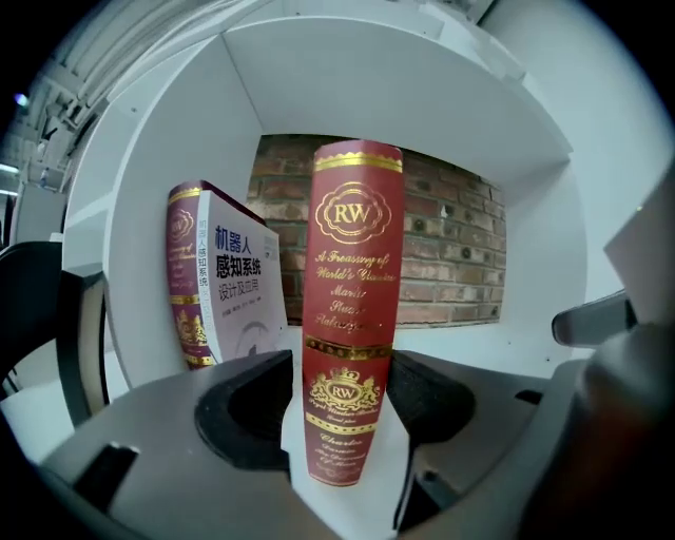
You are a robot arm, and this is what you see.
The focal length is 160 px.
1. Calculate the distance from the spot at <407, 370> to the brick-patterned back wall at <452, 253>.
18.0 inches.
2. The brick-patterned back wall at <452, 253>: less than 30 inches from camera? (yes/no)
Yes.
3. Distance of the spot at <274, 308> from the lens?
9.6 inches.
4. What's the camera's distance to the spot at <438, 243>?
15.6 inches.
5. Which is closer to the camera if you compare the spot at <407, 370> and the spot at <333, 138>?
The spot at <407, 370>.
